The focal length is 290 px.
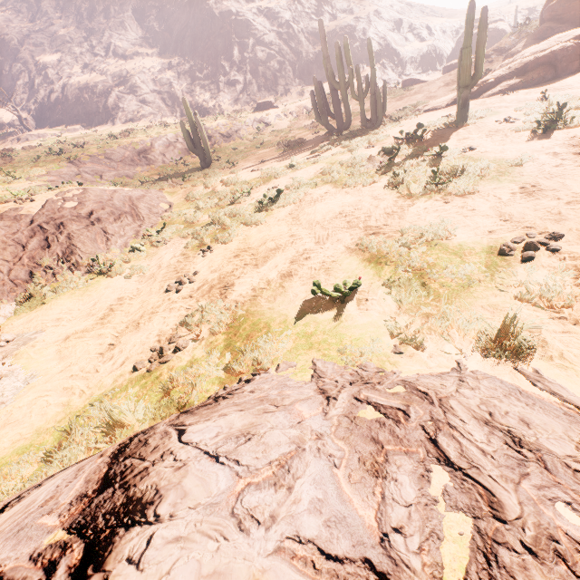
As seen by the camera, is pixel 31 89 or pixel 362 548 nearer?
pixel 362 548

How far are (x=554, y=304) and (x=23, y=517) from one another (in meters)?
4.50

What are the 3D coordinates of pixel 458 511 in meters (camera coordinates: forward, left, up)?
(1.02, -0.59, -0.78)

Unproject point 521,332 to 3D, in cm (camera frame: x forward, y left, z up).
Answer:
(280, -223, -41)

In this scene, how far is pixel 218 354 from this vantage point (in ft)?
12.8

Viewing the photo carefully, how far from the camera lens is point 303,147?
17719 mm

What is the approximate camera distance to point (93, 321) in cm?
600

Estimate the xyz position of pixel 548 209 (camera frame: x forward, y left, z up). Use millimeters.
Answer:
(4785, -4269, 1323)

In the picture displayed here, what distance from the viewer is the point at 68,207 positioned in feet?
31.5

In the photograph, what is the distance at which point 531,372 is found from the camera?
2396 mm

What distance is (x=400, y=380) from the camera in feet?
7.32

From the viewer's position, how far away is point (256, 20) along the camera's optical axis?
149 ft

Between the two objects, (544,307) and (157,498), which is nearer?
(157,498)

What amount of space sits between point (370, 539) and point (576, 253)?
4694 millimetres

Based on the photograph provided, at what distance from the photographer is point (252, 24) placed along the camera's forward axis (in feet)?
148

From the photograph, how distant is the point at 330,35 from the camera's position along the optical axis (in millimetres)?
41125

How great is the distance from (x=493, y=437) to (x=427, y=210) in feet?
17.8

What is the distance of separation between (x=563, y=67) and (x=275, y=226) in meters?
15.9

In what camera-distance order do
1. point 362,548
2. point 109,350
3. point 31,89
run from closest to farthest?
point 362,548
point 109,350
point 31,89

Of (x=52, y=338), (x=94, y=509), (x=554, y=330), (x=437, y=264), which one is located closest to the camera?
(x=94, y=509)

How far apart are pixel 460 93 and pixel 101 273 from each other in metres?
13.6

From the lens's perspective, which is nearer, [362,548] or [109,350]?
[362,548]

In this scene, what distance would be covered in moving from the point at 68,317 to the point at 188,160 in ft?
69.0
